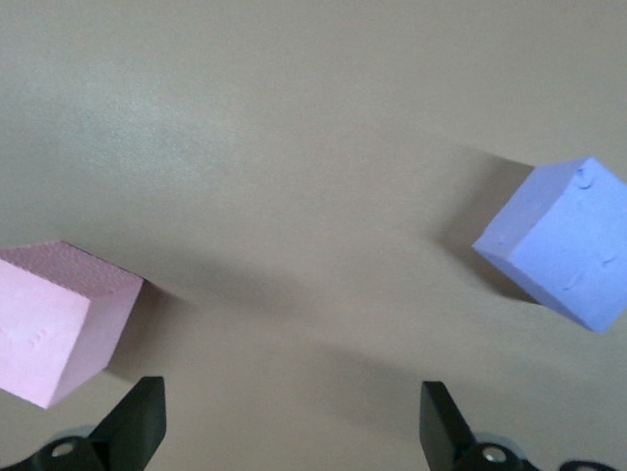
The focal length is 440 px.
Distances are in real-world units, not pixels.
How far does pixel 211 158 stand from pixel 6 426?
22.4cm

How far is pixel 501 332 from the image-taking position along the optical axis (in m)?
0.26

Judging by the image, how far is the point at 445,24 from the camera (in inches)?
10.02

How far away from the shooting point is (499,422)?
0.879 feet

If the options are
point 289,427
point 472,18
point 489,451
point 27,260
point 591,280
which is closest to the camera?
point 489,451

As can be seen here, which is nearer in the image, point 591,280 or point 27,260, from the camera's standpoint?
point 591,280

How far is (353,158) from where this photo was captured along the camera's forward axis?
10.35 inches

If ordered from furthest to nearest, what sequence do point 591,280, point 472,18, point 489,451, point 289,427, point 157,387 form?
point 289,427
point 472,18
point 591,280
point 157,387
point 489,451

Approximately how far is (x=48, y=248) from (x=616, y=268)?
305mm

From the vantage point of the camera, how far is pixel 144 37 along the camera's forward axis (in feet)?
0.87

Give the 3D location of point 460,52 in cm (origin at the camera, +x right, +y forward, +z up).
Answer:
(8.7, 25.5, 10.9)

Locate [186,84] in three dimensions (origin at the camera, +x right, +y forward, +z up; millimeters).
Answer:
(-77, 265, 92)

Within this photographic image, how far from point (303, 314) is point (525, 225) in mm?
137

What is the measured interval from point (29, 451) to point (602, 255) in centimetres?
36.1

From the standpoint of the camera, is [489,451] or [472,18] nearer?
[489,451]

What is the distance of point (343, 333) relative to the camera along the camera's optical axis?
0.27 m

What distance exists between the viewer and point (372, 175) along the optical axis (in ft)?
0.86

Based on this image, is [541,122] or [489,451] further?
[541,122]

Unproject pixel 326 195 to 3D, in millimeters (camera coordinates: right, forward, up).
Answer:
(8, 265, 24)

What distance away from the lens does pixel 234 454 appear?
279 mm

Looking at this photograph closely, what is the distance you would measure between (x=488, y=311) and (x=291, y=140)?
6.28 inches

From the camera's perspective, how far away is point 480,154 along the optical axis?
25.8 centimetres

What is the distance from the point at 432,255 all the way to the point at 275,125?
0.12 m
